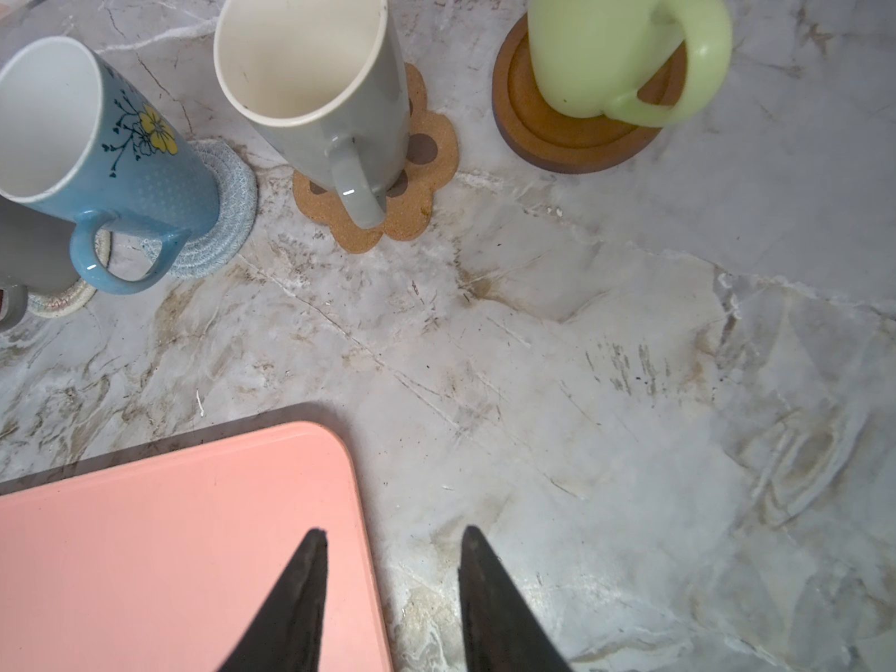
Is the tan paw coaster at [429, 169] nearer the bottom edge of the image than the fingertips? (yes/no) No.
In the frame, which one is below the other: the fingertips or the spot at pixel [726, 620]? The spot at pixel [726, 620].
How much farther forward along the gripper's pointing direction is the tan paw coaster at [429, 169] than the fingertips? Around 8.1 in.
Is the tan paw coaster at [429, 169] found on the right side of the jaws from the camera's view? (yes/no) Yes.
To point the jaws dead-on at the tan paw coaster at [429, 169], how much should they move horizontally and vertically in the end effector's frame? 1.0 in right / 2.6 in up.
